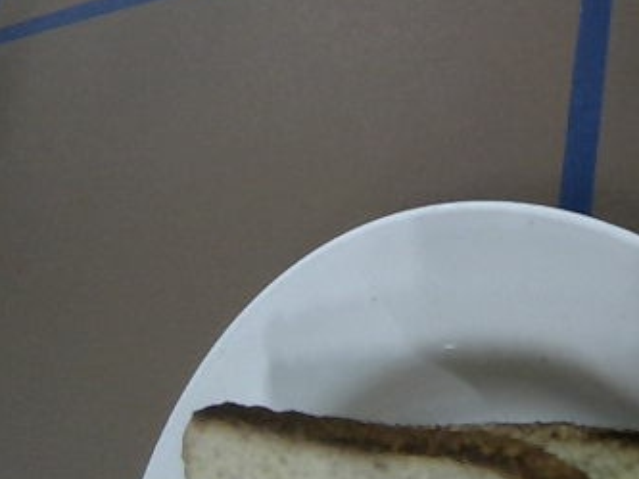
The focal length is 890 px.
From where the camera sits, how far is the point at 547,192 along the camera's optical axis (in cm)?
23.7

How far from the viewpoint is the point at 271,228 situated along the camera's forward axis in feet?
1.036

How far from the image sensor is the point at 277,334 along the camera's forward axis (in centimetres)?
24.7

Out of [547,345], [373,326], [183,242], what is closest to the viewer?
[547,345]

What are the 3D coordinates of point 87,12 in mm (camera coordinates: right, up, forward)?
(-115, 114, 453)

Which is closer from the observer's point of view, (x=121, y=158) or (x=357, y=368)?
(x=357, y=368)

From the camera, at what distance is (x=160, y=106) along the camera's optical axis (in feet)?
1.262

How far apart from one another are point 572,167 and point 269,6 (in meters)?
0.160

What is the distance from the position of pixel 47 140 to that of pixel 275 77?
16.2 centimetres

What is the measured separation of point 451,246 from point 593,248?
38 mm

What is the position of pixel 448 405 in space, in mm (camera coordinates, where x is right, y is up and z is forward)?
(32, -41, 222)

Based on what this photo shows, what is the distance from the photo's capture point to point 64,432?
37.7 centimetres

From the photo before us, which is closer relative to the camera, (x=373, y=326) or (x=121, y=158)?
(x=373, y=326)

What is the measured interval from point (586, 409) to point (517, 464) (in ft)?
0.179

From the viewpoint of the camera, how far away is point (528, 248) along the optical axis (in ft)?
0.643

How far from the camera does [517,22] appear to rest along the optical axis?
257 mm

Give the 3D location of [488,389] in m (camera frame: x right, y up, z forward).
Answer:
(0.040, -0.036, 0.213)

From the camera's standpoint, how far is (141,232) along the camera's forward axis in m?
0.372

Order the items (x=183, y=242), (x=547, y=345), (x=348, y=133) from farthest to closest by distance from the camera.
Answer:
1. (x=183, y=242)
2. (x=348, y=133)
3. (x=547, y=345)

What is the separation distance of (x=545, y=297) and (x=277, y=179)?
0.476 ft

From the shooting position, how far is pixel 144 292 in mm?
360

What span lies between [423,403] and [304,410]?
0.118 ft
